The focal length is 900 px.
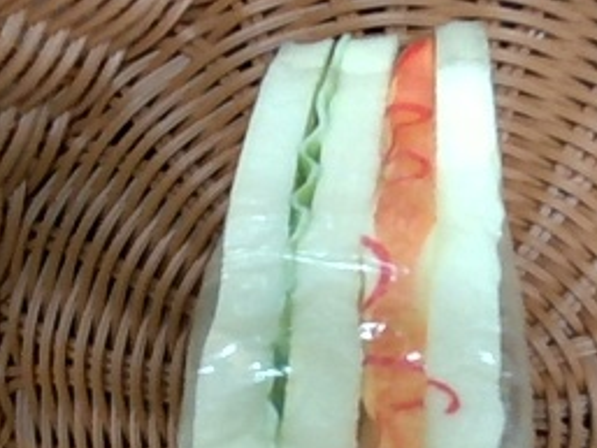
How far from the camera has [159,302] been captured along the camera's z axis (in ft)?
0.74

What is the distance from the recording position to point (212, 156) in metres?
0.22

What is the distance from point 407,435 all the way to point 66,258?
4.80 inches

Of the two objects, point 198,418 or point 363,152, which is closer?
point 198,418

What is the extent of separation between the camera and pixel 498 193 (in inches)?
6.37

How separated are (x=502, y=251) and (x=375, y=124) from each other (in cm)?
3.8

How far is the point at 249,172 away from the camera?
17.7cm

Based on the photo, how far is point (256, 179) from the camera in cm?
17.5

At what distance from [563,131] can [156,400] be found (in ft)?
0.39

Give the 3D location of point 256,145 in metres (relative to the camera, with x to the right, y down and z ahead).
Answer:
(-0.008, -0.015, 0.182)

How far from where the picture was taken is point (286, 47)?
201mm

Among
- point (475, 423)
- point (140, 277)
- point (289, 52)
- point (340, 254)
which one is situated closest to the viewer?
point (475, 423)

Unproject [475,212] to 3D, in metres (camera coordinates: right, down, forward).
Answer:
(0.031, -0.002, 0.158)

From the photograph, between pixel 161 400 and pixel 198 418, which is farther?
pixel 161 400

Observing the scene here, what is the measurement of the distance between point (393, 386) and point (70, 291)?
115mm

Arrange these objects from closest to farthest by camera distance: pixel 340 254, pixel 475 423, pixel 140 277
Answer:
pixel 475 423 < pixel 340 254 < pixel 140 277

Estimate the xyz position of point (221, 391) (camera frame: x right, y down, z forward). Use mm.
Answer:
(-12, 27, 145)

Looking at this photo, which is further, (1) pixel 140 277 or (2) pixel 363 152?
(1) pixel 140 277

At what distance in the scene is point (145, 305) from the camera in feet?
0.75

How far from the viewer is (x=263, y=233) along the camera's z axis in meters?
0.17

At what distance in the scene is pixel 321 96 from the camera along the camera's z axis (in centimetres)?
18.6

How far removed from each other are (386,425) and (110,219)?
0.370 ft
